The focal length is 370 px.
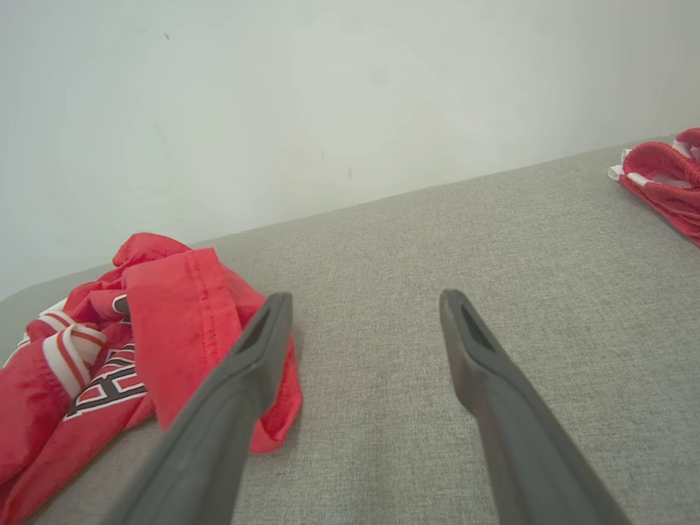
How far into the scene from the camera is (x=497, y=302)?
217 millimetres

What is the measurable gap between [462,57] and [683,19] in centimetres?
27.8

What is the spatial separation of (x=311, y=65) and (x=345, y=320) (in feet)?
1.403

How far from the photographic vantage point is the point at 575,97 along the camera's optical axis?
0.497 meters

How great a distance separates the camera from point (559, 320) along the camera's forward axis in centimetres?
19.1

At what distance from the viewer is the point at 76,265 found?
30.39 inches

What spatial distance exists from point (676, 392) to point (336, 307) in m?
0.194

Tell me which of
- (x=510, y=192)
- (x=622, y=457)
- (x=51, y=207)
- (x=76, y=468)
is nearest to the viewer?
(x=622, y=457)

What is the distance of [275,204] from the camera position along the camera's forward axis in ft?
2.114

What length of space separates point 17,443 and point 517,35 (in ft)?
2.045

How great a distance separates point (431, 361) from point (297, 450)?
83 mm

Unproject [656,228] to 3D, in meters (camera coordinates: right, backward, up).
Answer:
(0.205, -0.230, 0.024)

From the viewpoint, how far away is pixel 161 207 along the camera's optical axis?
0.681 m

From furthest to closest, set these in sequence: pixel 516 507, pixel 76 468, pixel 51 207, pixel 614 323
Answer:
pixel 51 207 → pixel 76 468 → pixel 614 323 → pixel 516 507

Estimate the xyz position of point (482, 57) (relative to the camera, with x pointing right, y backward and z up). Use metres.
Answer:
(0.177, -0.497, 0.272)

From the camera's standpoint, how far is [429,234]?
1.019 ft

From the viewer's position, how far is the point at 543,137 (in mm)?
527

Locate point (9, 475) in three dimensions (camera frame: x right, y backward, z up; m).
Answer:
(-0.179, -0.190, -0.111)

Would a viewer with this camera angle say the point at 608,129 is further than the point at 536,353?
Yes

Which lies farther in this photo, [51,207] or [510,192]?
[51,207]

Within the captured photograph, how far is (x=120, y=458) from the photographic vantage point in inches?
8.25

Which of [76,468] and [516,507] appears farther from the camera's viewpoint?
[76,468]

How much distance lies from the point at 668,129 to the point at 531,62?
0.731 ft
